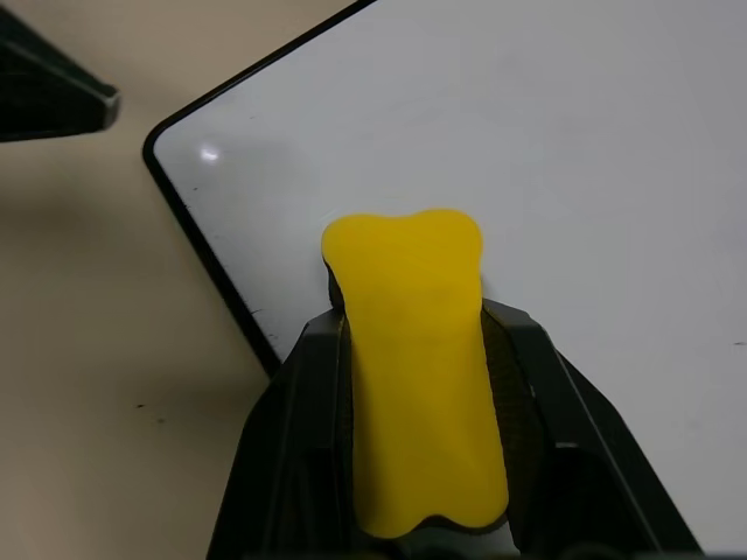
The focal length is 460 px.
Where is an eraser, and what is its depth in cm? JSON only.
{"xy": [417, 362], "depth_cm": 9.0}
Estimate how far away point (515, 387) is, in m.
0.073
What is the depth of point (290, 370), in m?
0.074
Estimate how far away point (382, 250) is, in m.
0.100
